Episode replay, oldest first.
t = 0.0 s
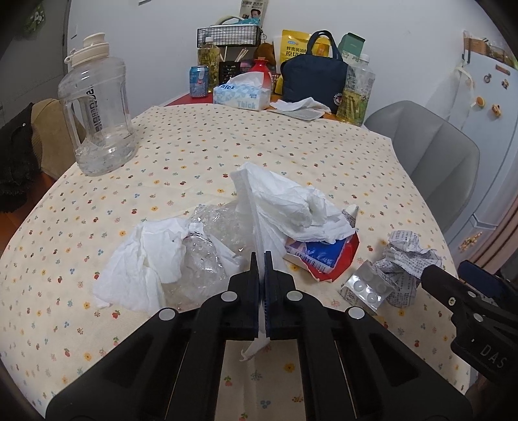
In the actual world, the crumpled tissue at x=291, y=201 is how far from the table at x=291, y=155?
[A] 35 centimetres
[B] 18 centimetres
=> [B]
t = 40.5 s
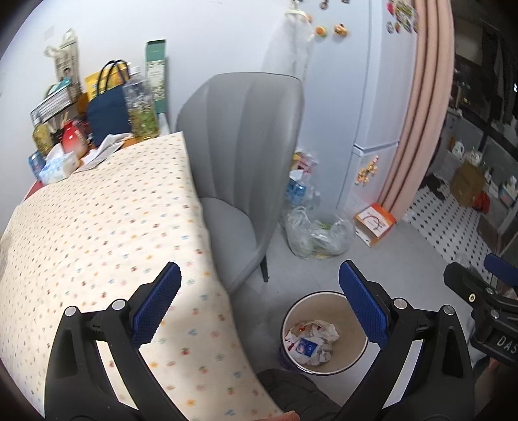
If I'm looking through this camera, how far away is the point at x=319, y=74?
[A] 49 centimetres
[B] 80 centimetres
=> [B]
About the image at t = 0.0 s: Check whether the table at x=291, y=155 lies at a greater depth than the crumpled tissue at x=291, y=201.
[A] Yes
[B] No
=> [A]
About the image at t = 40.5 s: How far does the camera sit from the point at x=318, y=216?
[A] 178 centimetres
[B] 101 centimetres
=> [B]
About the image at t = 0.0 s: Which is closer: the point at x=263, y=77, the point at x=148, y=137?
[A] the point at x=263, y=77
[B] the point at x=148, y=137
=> [B]
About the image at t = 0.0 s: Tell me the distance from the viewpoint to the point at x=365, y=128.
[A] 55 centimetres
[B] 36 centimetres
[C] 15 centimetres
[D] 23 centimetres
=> [A]
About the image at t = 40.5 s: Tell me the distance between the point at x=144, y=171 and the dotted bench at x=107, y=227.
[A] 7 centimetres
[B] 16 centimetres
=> [B]
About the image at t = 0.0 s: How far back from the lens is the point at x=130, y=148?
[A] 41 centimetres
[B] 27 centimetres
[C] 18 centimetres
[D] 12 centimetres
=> [B]
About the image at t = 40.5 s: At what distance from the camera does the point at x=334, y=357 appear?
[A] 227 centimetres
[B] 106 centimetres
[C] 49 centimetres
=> [C]
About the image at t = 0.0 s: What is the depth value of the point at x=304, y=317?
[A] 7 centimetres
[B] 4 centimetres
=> [A]
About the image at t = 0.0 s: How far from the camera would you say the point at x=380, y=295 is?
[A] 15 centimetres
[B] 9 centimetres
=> [A]
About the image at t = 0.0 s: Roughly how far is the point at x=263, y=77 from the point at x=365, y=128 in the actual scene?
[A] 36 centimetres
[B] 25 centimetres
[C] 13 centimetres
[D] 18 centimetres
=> [A]
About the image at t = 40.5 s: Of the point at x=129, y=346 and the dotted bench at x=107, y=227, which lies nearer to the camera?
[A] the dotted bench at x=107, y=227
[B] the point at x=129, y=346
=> [B]
